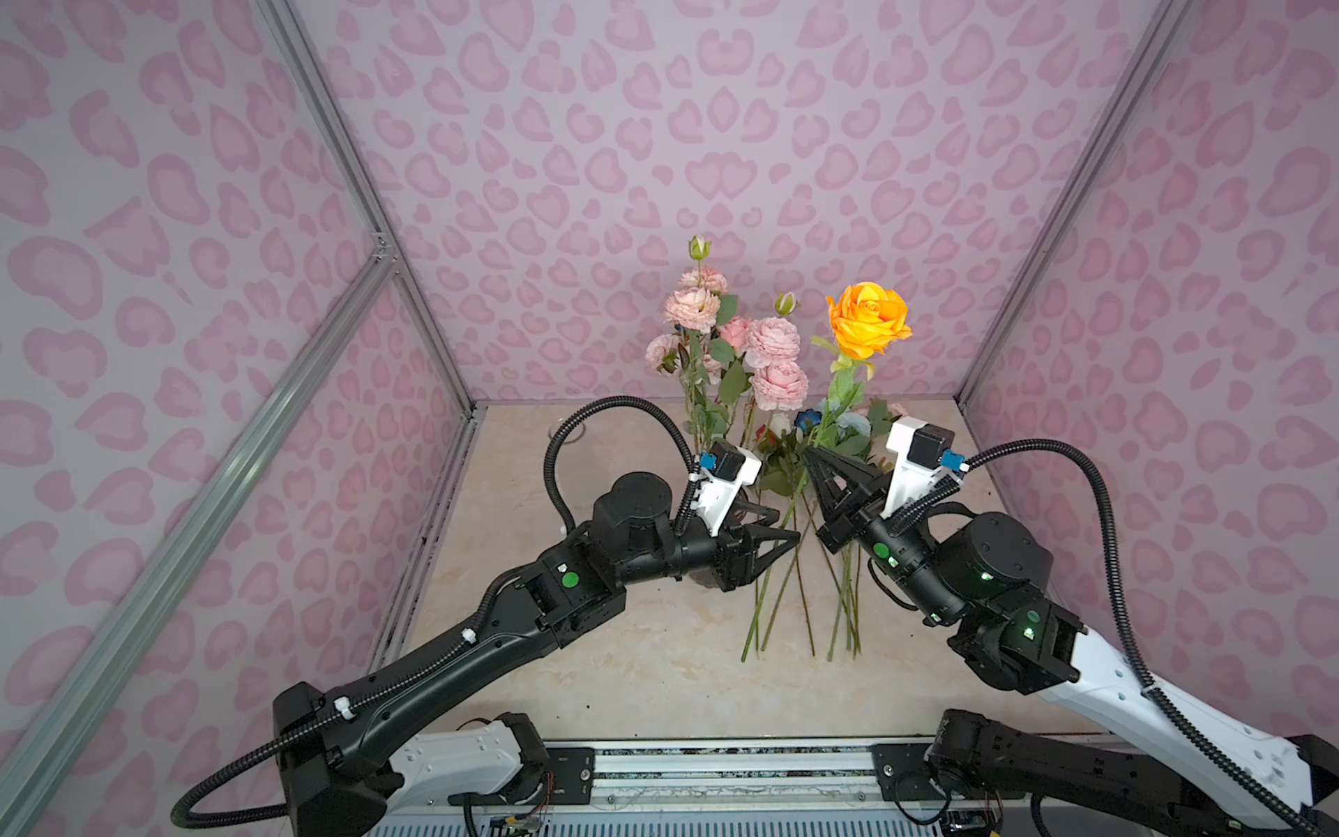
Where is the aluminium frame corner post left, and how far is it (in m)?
(360, 183), 0.852 m
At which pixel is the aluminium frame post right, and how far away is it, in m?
(1156, 42), 0.723 m
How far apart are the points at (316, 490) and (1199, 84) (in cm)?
137.0
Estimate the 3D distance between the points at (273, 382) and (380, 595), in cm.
42.9
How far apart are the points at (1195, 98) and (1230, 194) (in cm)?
15.5
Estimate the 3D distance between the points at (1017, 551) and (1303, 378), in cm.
50.9
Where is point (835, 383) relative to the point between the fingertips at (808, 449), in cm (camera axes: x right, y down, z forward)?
1.3, -6.4, -5.7
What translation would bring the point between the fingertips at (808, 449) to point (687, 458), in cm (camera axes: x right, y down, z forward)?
-12.9, 0.9, -3.7
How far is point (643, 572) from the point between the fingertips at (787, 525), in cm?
18.1
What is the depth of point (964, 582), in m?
0.43
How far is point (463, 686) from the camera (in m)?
0.44
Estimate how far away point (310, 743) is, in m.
0.39
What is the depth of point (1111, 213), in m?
0.85
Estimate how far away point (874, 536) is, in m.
0.50
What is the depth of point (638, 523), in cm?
46.5
